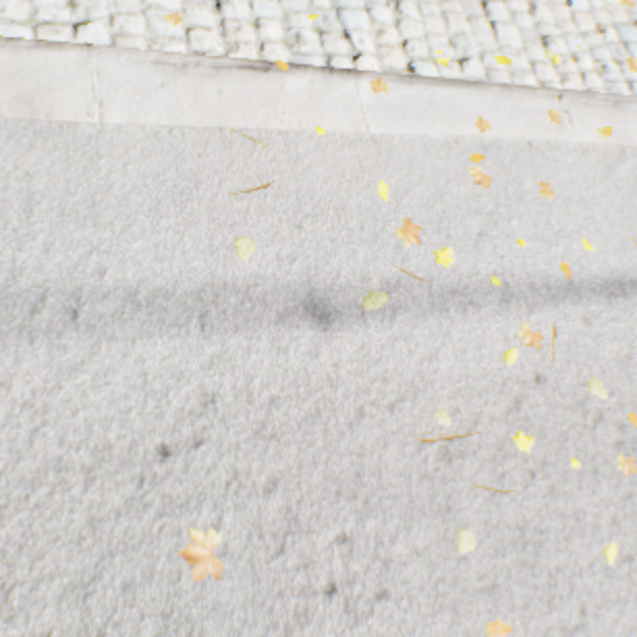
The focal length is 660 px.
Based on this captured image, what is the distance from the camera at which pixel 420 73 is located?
357 centimetres

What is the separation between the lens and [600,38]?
4338 millimetres

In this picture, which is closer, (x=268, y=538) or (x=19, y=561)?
(x=19, y=561)

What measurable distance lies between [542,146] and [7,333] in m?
2.95

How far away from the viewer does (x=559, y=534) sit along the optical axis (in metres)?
2.96

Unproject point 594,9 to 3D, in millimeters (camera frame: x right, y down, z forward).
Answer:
(1825, -2086, 4433)

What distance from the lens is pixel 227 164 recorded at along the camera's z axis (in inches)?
114

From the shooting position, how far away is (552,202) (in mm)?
3630

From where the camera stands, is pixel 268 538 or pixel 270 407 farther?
pixel 270 407

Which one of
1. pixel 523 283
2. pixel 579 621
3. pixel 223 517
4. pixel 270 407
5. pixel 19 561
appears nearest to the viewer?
pixel 19 561

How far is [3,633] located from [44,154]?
1698 mm

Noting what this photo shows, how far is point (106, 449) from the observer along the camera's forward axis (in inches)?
91.1

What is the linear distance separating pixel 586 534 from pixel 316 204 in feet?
5.87

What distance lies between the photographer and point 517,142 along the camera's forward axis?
12.1 ft

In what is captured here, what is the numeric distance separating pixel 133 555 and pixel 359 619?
0.84 m

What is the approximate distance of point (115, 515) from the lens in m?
2.26

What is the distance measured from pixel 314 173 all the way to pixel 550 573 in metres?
1.93

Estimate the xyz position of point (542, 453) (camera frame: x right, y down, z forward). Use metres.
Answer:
(0.94, 0.56, 3.06)

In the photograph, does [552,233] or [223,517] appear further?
[552,233]

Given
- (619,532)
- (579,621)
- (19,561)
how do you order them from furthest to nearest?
(619,532) > (579,621) > (19,561)

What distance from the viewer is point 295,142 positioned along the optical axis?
3086mm

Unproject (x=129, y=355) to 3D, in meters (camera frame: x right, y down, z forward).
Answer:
(-0.71, 0.13, 2.45)

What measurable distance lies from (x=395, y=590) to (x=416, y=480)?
41 centimetres
